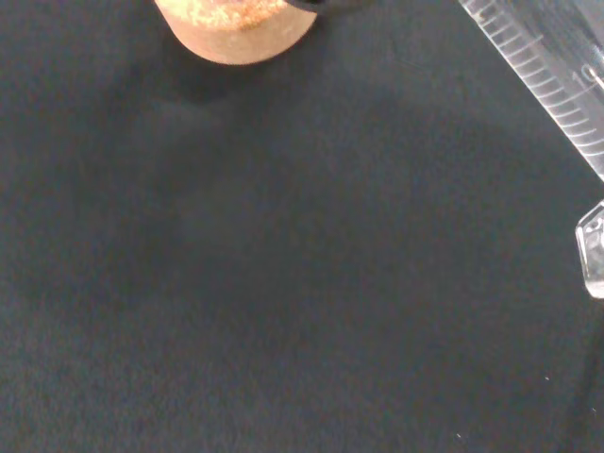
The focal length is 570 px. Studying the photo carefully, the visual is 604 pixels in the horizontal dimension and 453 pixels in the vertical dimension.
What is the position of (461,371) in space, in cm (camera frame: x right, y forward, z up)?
(6.2, 23.1, -5.8)

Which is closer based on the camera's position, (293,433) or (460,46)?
(293,433)

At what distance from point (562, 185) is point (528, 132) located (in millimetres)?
27

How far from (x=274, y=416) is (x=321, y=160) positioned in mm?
112

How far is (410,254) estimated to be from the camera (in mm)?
245

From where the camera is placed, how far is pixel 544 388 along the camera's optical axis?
0.743ft

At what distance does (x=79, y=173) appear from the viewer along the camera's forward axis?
271 mm

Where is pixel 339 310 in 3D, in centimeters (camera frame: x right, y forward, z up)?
(1.5, 24.2, -3.5)

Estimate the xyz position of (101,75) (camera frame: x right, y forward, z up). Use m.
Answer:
(-0.099, 0.283, 0.074)

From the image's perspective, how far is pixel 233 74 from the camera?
0.28m

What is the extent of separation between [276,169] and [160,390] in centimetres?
10.7

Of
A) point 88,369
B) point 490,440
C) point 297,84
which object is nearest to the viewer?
point 490,440

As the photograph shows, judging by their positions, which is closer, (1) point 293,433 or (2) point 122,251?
(1) point 293,433

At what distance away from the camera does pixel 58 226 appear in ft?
0.87

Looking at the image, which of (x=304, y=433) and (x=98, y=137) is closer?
(x=304, y=433)

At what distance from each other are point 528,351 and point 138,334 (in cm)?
16.1

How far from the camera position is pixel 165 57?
0.924ft

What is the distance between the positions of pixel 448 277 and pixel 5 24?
25.4 centimetres

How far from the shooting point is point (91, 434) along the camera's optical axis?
0.24 metres

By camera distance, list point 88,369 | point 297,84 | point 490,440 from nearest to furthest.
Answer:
1. point 490,440
2. point 88,369
3. point 297,84

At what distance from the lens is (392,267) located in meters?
0.24

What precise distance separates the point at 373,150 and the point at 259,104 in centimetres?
5.8

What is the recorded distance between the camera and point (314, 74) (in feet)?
0.89
